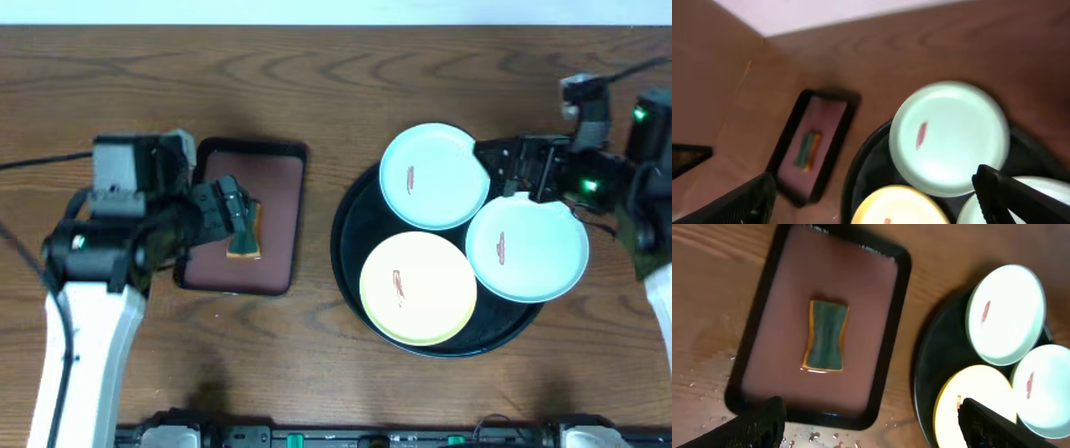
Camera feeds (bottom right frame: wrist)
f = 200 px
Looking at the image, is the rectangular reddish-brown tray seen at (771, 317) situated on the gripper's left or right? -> Left
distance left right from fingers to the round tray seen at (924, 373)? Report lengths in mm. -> Right 90 mm
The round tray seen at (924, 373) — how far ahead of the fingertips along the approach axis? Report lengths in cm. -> 21.3 cm
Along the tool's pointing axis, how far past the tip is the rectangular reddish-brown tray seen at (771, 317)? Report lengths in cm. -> 18.3 cm
